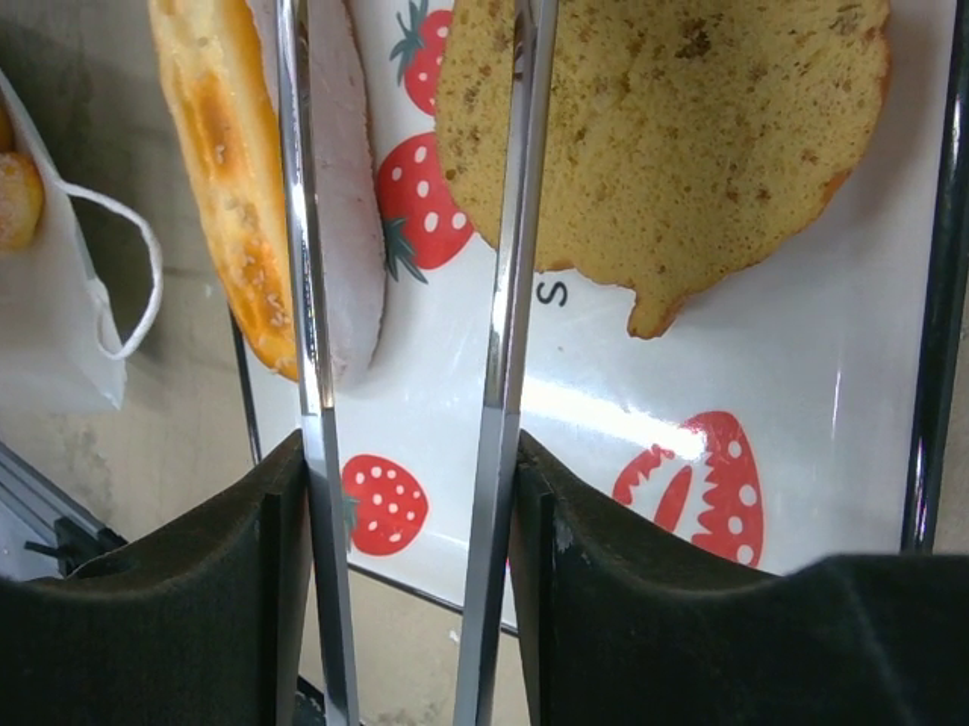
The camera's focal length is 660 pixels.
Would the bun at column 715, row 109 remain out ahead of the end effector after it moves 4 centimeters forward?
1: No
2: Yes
2

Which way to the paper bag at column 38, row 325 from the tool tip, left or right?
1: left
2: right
1

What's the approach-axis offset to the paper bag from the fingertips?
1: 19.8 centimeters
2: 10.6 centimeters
1

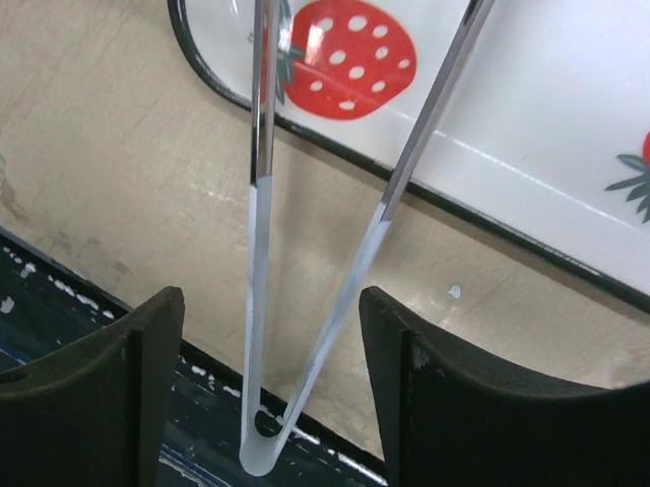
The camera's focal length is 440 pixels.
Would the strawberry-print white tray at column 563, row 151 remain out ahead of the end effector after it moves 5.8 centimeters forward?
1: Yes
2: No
2

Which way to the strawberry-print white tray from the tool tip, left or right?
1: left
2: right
2

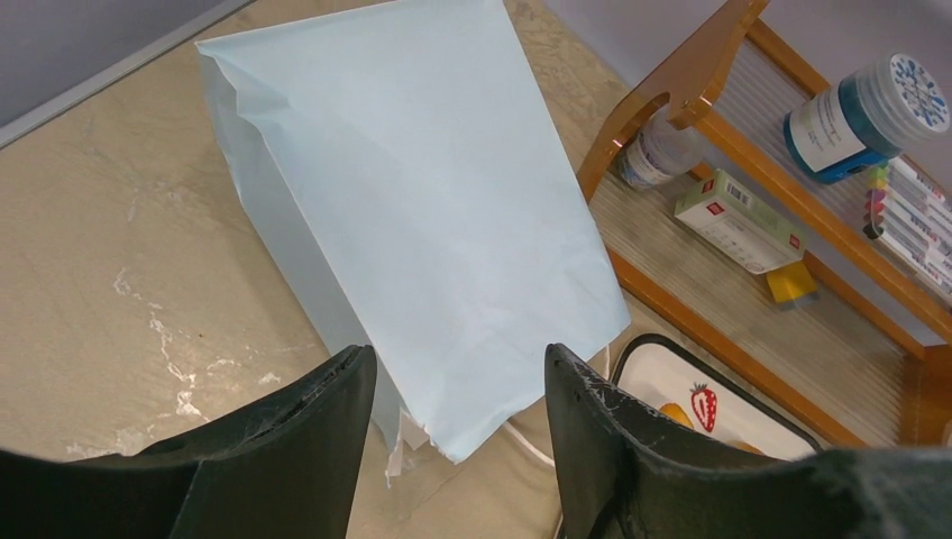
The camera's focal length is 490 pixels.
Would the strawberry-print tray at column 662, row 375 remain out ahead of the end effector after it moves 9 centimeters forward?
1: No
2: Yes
2

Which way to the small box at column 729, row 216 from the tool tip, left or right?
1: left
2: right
2

